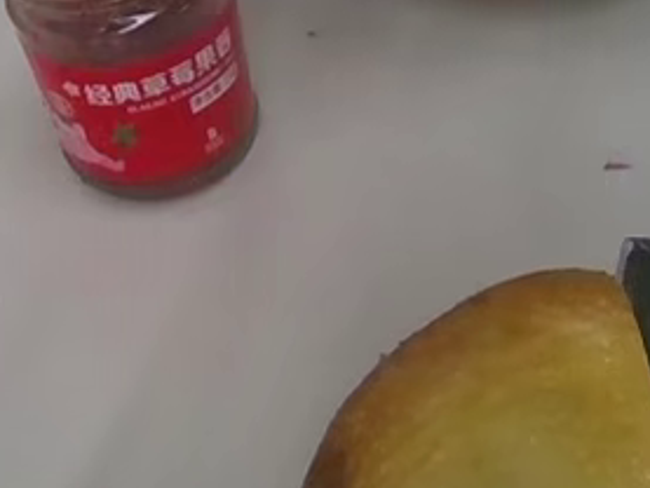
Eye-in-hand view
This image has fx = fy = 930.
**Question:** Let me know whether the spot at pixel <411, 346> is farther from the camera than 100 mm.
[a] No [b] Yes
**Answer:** [b] Yes

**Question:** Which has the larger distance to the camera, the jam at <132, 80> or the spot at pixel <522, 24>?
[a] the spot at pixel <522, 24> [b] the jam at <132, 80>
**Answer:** [a] the spot at pixel <522, 24>

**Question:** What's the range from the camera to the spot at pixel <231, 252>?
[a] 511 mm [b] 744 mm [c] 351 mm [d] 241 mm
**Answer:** [d] 241 mm

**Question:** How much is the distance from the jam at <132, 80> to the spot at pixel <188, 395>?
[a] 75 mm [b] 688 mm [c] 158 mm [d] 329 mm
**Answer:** [a] 75 mm

